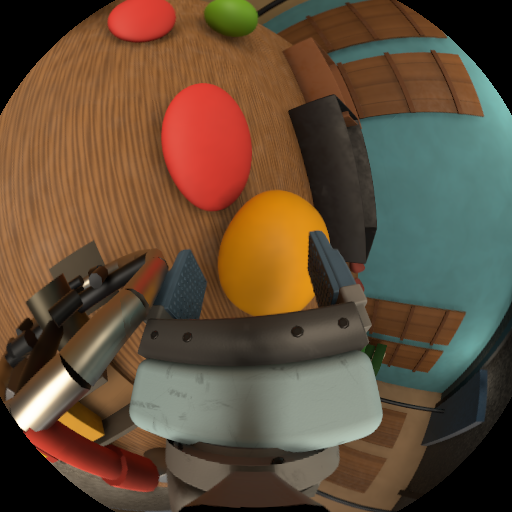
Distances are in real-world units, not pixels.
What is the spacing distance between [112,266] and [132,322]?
6.63 inches

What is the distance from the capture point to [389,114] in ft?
2.694

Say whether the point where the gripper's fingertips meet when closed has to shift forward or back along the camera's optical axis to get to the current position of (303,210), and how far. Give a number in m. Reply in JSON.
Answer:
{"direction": "forward", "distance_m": 0.134}

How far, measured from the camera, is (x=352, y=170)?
459mm

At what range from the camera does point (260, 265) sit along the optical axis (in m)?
0.247

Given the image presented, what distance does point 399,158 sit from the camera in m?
1.004

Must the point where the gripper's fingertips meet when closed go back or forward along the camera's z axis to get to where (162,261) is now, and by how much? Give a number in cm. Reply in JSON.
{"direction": "back", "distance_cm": 2.7}

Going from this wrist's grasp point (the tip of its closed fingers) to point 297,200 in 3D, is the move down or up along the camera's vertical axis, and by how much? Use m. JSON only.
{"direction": "up", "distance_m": 0.095}

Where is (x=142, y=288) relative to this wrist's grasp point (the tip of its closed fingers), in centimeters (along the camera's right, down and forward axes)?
(-5.0, 1.2, -6.1)

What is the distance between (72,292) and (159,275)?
61mm

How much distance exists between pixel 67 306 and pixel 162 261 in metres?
0.071

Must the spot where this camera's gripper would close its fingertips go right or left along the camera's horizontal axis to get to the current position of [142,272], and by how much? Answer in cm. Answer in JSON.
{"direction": "left", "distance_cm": 5.8}

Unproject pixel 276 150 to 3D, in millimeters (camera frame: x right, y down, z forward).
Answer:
(61, -312, 455)

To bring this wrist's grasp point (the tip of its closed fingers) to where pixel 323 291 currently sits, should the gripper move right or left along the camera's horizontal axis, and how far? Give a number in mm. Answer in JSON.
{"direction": "right", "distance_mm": 41}

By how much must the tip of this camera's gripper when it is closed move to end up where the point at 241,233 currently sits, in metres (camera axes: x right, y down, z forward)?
(-0.019, -0.037, 0.132)

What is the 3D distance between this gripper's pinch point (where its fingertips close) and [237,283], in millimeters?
146

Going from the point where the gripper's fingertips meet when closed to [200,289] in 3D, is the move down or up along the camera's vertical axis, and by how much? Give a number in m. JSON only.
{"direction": "down", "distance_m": 0.023}

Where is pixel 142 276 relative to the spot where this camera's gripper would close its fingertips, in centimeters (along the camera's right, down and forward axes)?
(-5.5, 0.8, -5.4)

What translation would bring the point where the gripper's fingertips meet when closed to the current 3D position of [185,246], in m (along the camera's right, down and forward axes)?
(-0.125, -0.020, 0.170)

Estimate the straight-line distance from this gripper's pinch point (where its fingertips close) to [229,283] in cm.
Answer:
16.0
